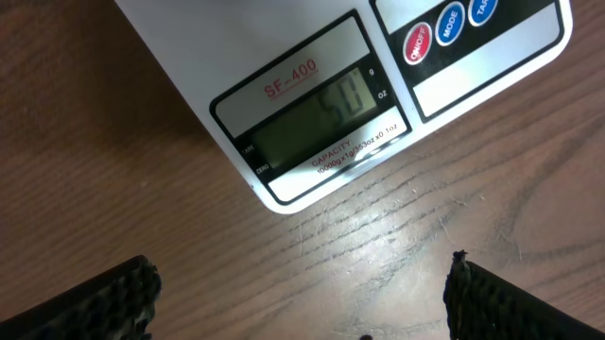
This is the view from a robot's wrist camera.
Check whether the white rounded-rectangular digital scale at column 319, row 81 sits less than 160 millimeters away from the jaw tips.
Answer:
yes
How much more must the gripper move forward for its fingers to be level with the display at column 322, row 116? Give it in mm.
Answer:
55
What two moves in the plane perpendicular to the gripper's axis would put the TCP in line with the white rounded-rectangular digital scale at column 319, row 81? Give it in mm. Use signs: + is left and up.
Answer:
(-7, 50)
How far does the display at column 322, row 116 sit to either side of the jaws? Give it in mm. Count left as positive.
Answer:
-9
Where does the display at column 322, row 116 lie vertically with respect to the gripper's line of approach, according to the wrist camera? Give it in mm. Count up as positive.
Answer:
36
